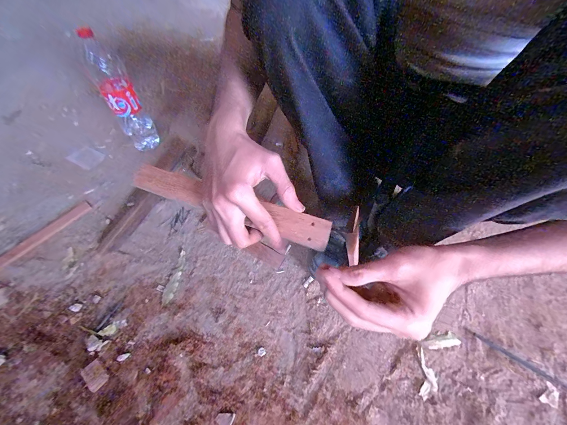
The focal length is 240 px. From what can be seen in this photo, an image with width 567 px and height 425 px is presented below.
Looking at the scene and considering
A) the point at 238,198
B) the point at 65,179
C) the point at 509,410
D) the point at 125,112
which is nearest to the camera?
the point at 238,198

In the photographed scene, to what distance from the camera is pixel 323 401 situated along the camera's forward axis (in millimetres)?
405

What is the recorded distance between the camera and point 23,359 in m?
0.470

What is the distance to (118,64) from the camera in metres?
0.643

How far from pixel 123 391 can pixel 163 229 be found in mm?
333

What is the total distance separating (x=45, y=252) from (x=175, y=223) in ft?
1.083

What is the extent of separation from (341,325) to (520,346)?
308 mm

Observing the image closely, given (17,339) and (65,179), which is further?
(65,179)

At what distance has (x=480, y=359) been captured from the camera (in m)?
0.418

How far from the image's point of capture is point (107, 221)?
0.646 m

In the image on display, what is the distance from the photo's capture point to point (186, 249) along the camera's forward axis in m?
0.584

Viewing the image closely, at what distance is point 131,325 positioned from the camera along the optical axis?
488 mm

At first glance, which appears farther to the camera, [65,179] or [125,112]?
[65,179]

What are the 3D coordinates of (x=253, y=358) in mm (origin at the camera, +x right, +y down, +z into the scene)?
(-56, 268, 445)

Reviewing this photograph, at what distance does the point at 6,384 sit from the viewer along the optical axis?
447mm

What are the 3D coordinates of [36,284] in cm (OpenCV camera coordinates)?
(-57.0, 16.7, 56.0)

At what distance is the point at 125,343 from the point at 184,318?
114 mm

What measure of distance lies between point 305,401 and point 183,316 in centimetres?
27.9

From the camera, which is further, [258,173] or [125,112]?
[125,112]

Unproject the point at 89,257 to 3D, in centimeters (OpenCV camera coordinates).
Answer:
(-46.8, 10.9, 58.6)

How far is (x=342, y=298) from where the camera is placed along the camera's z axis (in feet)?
0.694

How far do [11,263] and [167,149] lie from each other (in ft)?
1.656

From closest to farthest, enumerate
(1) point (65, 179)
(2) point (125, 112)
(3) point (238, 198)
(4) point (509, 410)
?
1. (3) point (238, 198)
2. (4) point (509, 410)
3. (2) point (125, 112)
4. (1) point (65, 179)
